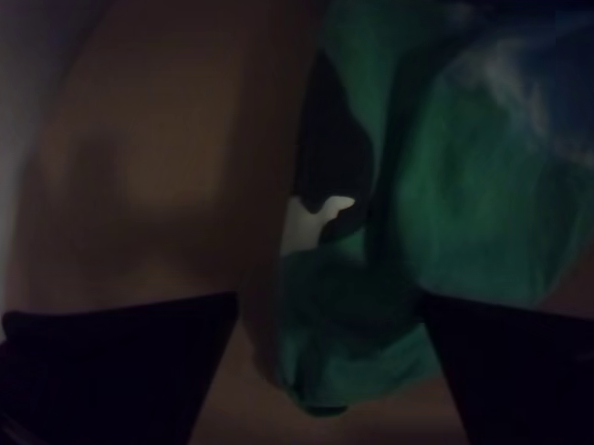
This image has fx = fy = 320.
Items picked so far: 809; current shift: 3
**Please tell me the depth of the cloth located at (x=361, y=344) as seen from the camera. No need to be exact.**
Roughly 121 mm

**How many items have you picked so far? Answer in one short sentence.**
I have picked 809 items so far.

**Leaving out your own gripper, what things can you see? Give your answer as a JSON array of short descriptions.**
["crumpled green fabric with black, white and blue areas", "brown surface"]

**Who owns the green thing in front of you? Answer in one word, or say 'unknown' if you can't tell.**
Unknown

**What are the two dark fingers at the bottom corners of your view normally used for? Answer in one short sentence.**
They are normally used for gripping and holding objects.

